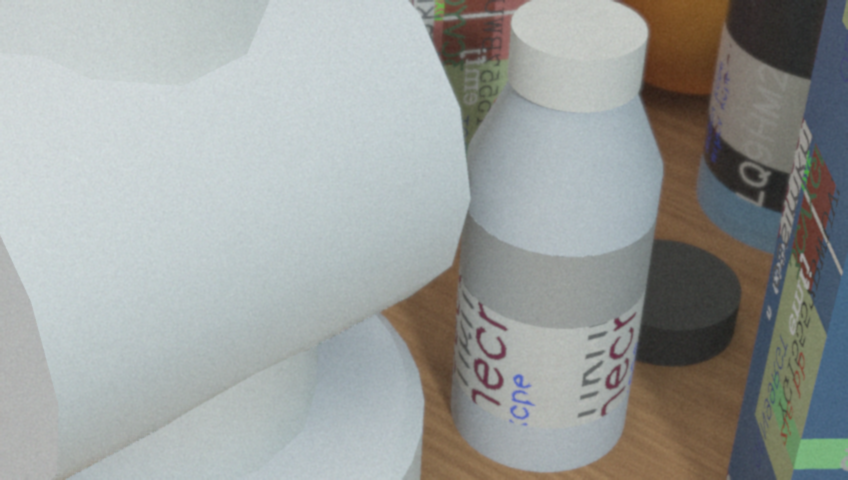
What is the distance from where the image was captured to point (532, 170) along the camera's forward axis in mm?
343

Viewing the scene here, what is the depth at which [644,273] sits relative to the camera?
0.369 meters

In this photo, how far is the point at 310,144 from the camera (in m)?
0.296

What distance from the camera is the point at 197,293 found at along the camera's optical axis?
0.284 metres

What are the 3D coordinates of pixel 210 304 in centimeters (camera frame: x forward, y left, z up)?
(28.7, 4.0, -1.2)

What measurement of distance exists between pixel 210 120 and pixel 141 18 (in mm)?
22

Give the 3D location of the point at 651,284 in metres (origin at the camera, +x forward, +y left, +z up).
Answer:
(0.432, -0.063, -0.012)

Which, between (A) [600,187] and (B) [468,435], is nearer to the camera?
(A) [600,187]

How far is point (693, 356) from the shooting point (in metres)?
0.423

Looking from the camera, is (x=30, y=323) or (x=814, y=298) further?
(x=814, y=298)

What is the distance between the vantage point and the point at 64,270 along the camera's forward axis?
0.265 m

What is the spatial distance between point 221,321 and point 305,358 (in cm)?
5.2

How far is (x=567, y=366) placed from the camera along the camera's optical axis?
369 mm

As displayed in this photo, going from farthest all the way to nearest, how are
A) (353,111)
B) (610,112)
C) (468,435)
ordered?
1. (468,435)
2. (610,112)
3. (353,111)

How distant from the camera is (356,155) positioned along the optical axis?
30.1 cm

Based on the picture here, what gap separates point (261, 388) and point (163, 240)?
59mm

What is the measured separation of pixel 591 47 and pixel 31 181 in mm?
128

